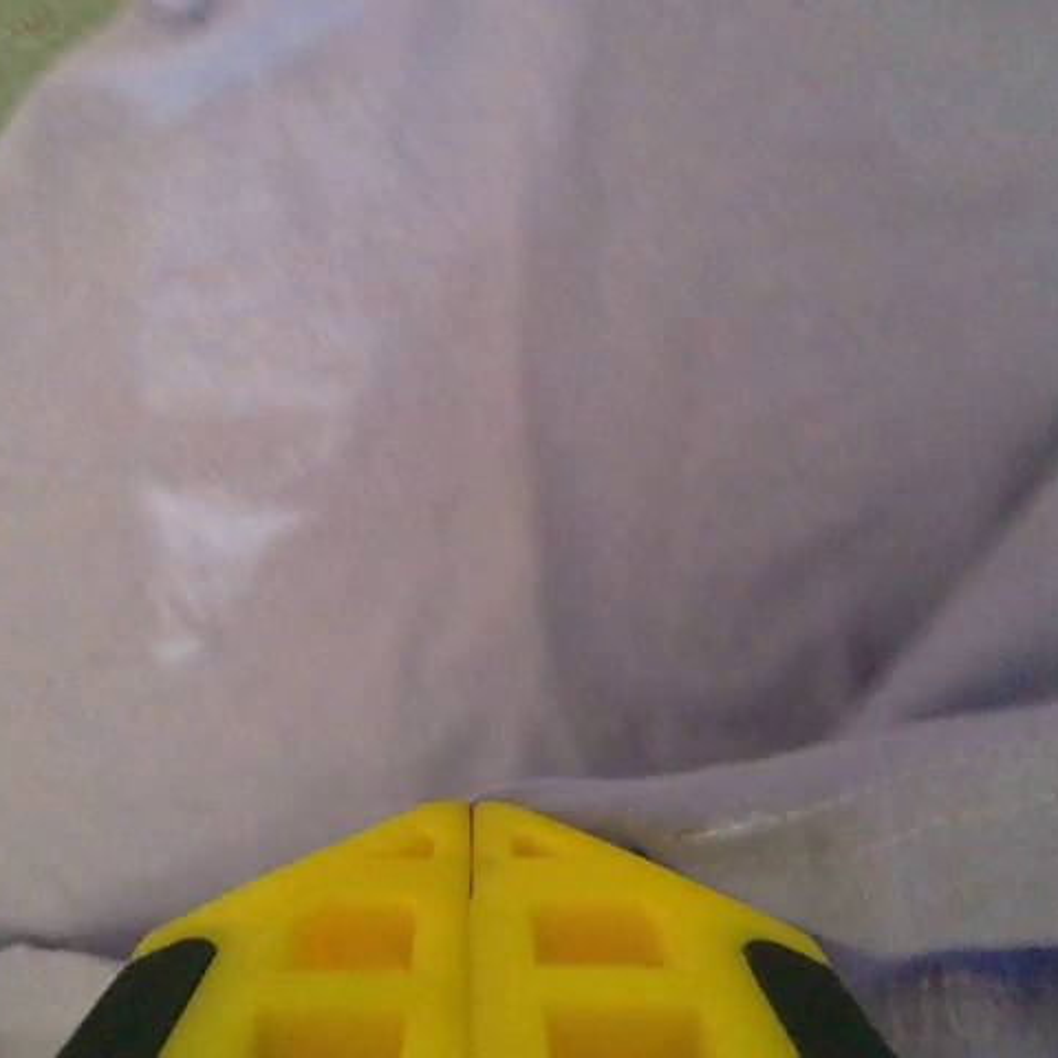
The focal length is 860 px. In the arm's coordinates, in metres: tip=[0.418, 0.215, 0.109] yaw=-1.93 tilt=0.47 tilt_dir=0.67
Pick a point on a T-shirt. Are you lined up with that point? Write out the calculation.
T-shirt: at (316, 441)
Spot straight below the gripper: (656, 610)
Error right in the image ≈ -0.077 m
Error up in the image ≈ 0.031 m
Image right, in the arm's axes = (cos(yaw), sin(yaw)) = (cos(-1.93), sin(-1.93)) = (-0.352, -0.936)
Image up, in the arm's axes = (-sin(yaw), cos(yaw)) = (0.936, -0.352)
Move = error right * image right + error up * image up = -0.077 * (-0.352, -0.936) + 0.031 * (0.936, -0.352) = (0.056, 0.061) m
Goal = tip + move = (0.418, 0.215) + (0.056, 0.061) = (0.474, 0.276) m
Distance to move = sqrt(0.056^2 + 0.061^2) = 0.083 m
Lined up (within 0.02 m)? 0.083 >= 0.02, so no
